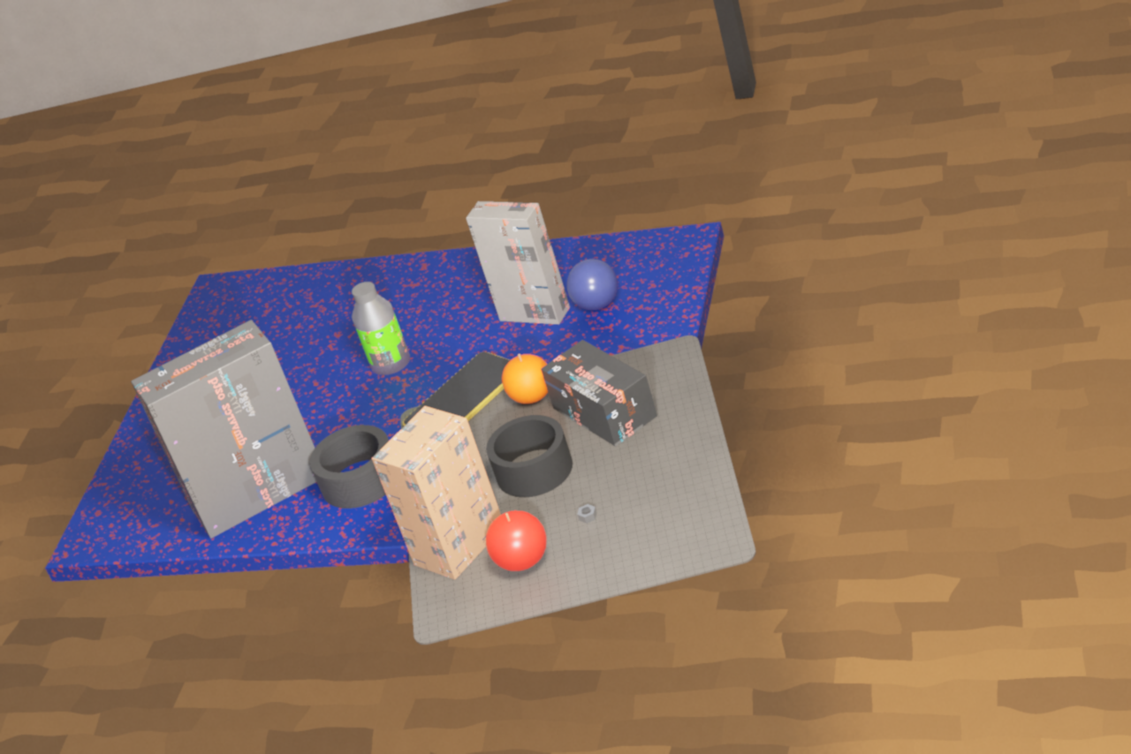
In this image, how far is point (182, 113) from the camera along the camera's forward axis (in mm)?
4777

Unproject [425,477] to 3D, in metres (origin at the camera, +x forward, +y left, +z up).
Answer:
(2.239, 0.154, -0.110)

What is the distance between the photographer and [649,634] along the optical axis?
3049 mm

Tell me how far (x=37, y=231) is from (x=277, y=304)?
1805 mm

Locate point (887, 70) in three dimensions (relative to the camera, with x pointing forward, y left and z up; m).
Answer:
(4.151, -0.658, 0.627)

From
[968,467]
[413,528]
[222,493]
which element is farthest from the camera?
[968,467]

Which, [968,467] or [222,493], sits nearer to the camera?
[222,493]

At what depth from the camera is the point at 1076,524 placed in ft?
9.88

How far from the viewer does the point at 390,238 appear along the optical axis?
13.490ft

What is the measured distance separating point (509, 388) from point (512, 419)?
3.16 inches

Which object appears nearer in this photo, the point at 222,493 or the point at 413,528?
the point at 413,528

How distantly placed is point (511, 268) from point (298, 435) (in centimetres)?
36.5

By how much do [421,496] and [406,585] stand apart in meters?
1.05

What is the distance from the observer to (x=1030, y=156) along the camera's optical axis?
3784 mm

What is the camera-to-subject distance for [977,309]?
3467 mm

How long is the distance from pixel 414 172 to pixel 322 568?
120.4 cm

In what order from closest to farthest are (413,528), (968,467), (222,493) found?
(413,528)
(222,493)
(968,467)

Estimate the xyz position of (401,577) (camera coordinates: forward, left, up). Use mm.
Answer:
(3288, 265, -325)

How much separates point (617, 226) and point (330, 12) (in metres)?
1.25

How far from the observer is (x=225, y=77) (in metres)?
4.87

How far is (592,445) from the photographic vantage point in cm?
245.0

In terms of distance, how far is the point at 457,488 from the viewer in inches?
90.05
